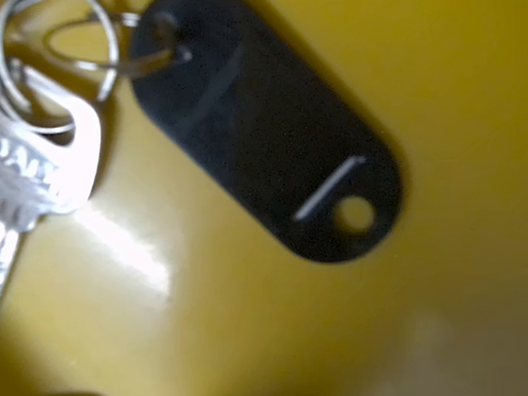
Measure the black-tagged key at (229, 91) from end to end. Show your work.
Physical span ≈ 5.0 cm
Edges: (146, 8), (379, 241)
Apparent span = √((379 − 146)² + (241 − 8)²) = 330 px
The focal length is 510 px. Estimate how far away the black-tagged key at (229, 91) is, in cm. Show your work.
Distance from the camera = focal length × physical span ÷ apparent span = 510 × 5.0 ÷ 330 = 7.7 cm
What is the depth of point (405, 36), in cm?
7.5
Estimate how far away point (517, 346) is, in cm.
8.7
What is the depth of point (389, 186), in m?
0.080
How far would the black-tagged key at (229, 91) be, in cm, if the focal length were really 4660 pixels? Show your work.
Distance from the camera = focal length × physical span ÷ apparent span = 4660 × 5.0 ÷ 330 = 70.6 cm
